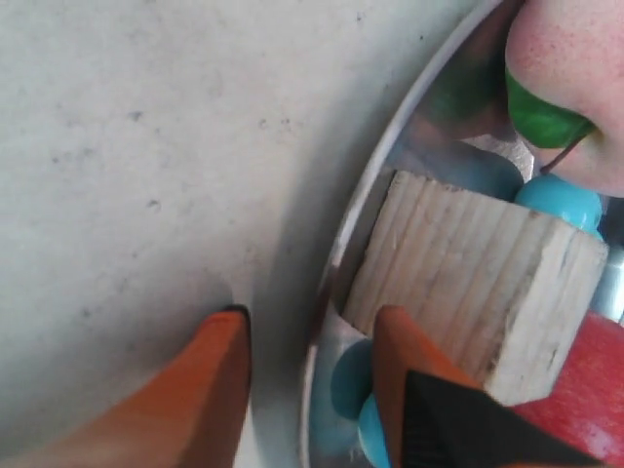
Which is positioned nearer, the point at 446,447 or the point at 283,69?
the point at 446,447

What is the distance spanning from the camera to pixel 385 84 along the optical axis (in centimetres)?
13.5

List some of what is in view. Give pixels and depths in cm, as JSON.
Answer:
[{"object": "cube", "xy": [468, 278], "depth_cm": 12.3}]

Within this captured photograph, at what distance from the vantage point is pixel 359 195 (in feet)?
0.39

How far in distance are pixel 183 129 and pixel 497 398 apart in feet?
0.32

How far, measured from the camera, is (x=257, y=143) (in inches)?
4.47

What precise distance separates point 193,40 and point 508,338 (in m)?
0.10

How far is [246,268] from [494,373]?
6.5 cm

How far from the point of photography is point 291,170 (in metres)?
0.12

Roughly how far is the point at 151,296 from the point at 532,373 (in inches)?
4.02

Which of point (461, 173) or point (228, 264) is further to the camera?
point (461, 173)

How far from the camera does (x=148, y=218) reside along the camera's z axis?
10.1 cm

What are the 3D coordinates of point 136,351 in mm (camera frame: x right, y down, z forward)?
(-39, 31, 108)

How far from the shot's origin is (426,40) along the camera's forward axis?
140mm

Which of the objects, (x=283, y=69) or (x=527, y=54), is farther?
(x=527, y=54)

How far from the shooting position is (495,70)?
0.524ft

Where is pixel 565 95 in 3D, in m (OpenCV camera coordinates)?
(0.072, -0.033, 0.136)

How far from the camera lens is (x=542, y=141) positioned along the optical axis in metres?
0.15
